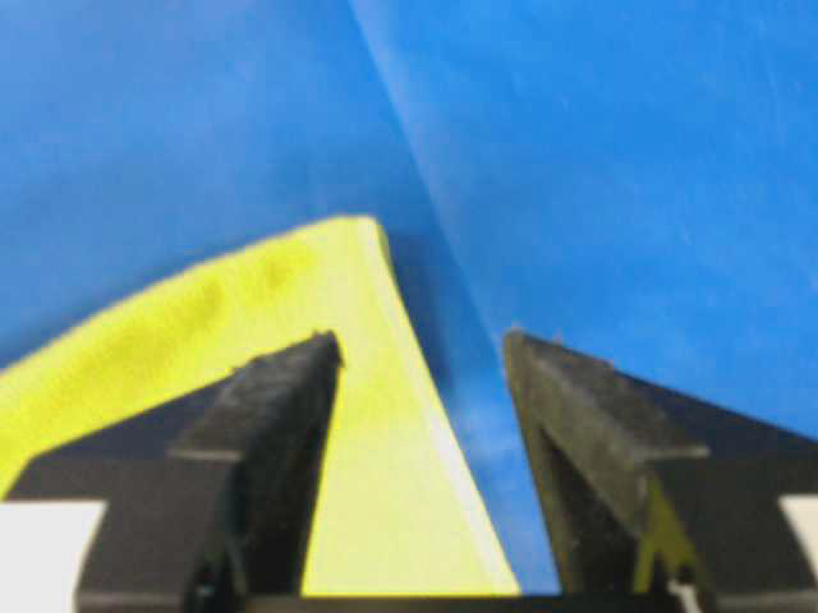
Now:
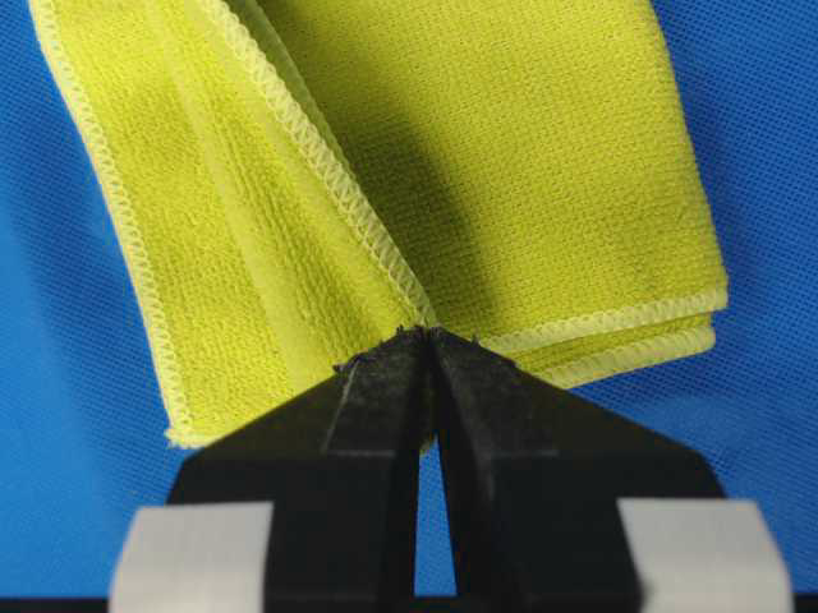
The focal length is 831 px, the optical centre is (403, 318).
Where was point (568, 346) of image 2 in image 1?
out of view
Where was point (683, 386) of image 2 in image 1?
out of view
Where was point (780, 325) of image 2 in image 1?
out of view
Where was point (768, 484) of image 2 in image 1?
out of view
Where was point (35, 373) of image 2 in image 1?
out of view
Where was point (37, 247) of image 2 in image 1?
out of view
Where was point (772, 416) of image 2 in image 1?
out of view
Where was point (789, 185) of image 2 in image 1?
out of view
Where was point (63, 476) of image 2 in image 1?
out of view
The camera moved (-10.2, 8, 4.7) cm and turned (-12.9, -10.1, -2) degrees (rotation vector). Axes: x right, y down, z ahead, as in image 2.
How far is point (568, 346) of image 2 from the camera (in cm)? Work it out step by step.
Same point in image 1: out of view, so can't triangulate
Depth by eye ≈ 19.5 cm
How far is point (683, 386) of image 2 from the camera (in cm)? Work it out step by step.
Same point in image 1: out of view, so can't triangulate
Depth by eye ≈ 20.9 cm
